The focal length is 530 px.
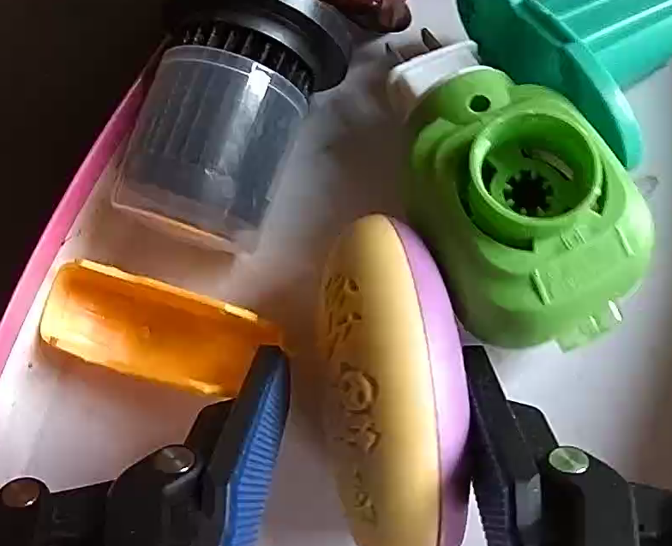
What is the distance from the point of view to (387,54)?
0.16m

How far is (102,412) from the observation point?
146mm

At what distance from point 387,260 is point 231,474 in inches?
1.95

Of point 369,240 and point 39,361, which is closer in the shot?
point 369,240

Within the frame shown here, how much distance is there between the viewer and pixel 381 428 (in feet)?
0.29

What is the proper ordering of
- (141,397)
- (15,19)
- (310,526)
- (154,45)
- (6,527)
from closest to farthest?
(6,527) < (310,526) < (141,397) < (154,45) < (15,19)

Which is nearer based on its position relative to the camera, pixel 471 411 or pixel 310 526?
pixel 471 411

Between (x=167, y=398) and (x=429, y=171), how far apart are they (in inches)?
3.75

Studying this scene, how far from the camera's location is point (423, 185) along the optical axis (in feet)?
0.37

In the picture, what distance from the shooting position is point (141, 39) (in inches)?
7.94

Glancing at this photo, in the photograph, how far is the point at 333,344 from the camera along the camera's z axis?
0.335ft

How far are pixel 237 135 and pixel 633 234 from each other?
0.301 ft

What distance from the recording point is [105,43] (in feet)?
0.68

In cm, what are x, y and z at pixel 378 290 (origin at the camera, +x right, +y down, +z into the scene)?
(0.8, 0.3, 9.7)

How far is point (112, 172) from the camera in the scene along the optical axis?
0.15 m

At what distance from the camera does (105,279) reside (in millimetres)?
133

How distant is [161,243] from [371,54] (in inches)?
3.60

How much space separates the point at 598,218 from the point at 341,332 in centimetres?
5.6

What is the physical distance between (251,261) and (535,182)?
0.269ft

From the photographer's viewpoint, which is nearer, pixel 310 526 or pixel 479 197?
pixel 479 197

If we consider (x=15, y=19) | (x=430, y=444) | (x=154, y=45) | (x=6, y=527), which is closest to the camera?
(x=6, y=527)

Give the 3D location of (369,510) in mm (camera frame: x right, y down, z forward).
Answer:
(6, 44, 91)

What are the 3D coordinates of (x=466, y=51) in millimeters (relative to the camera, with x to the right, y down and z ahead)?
(35, -59, 129)
